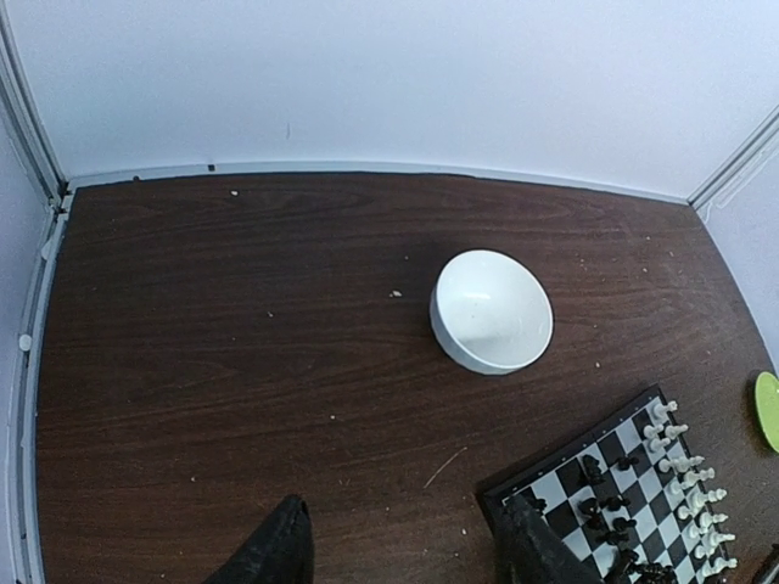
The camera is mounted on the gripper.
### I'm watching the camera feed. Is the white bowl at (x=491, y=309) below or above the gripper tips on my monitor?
The white bowl at (x=491, y=309) appears above the gripper tips in the photo.

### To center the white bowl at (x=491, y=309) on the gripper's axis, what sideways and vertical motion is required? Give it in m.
The in-plane displacement from the gripper axis to the white bowl at (x=491, y=309) amounts to 0.087 metres right and 0.087 metres down.

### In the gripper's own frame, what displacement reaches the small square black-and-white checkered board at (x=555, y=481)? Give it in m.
In the end effector's own frame, reaching the small square black-and-white checkered board at (x=555, y=481) takes a move of 0.143 metres right, 0.206 metres down and 0.183 metres forward.

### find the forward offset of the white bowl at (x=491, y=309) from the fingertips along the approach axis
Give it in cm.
Along where the gripper points, the separation between its tips and the white bowl at (x=491, y=309) is 30.9 centimetres.

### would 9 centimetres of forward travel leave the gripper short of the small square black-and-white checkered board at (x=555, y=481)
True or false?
true

